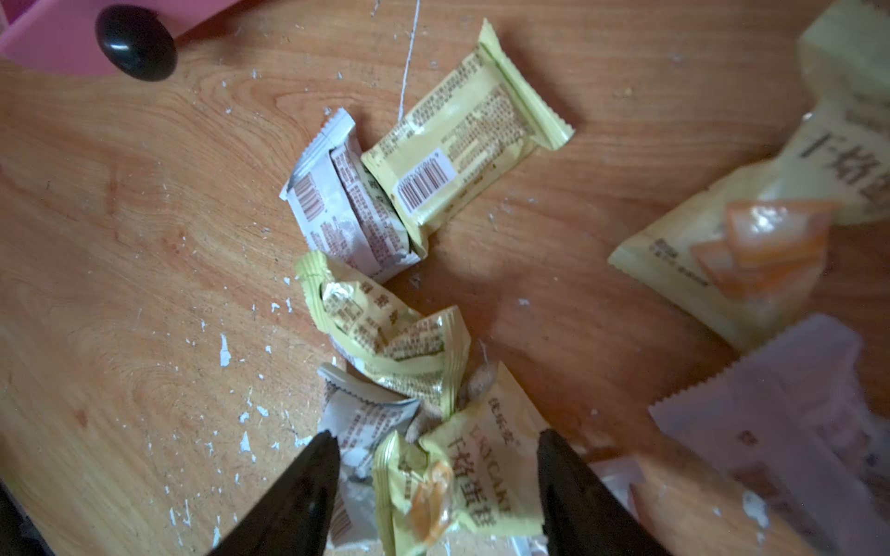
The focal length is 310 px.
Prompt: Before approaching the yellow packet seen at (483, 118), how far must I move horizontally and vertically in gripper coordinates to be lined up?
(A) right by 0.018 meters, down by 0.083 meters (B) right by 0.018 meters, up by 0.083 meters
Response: (B) right by 0.018 meters, up by 0.083 meters

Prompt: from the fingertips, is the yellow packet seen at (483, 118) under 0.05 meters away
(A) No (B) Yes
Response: (A) No

